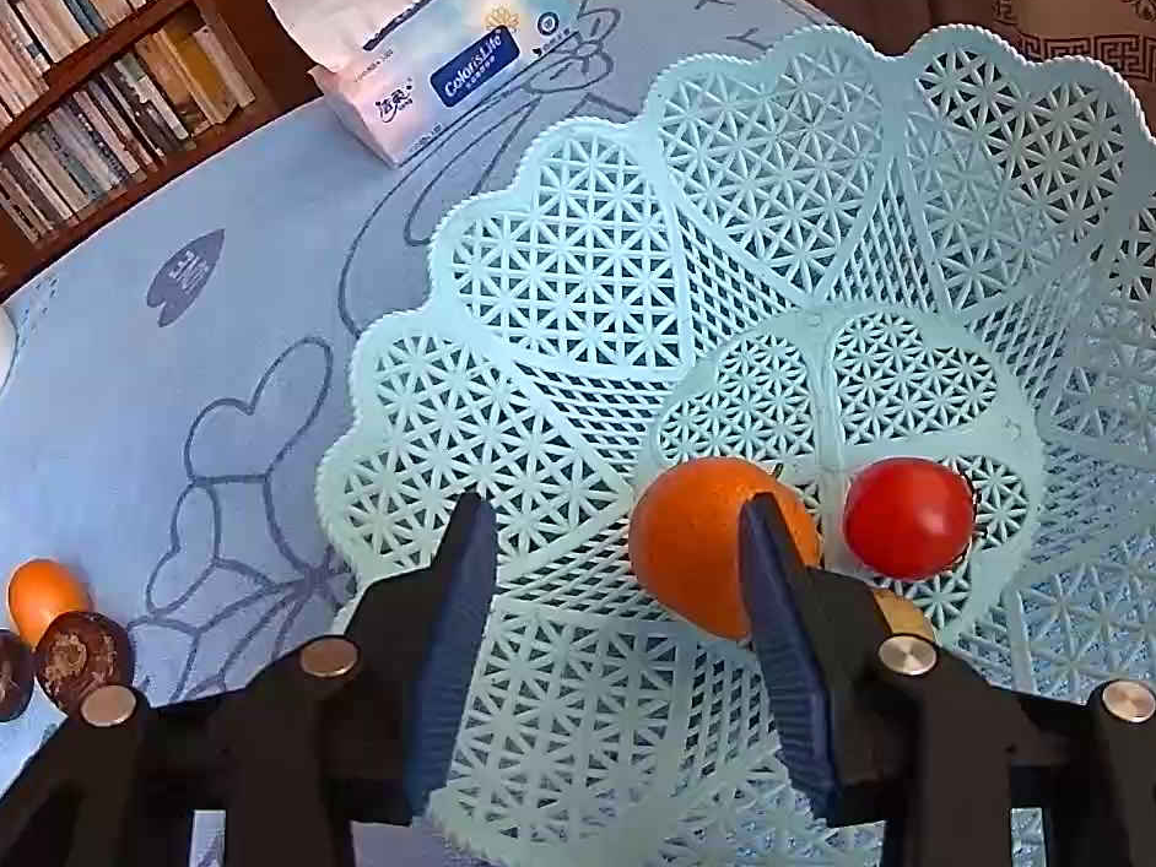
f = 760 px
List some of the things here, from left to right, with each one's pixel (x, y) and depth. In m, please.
- orange fruit: [39, 590], 0.211 m
- red tomato: [907, 518], 0.140 m

